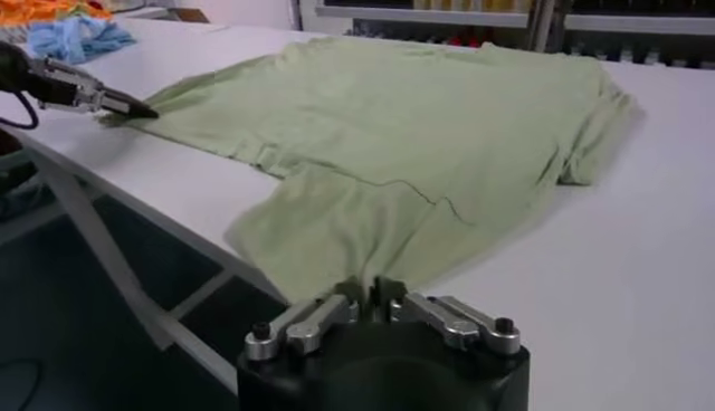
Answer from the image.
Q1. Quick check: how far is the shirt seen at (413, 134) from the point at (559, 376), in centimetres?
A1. 27.5 centimetres

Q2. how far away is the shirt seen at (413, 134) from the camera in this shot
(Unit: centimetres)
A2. 40.3 centimetres

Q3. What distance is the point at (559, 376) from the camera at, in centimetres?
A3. 19.1 centimetres

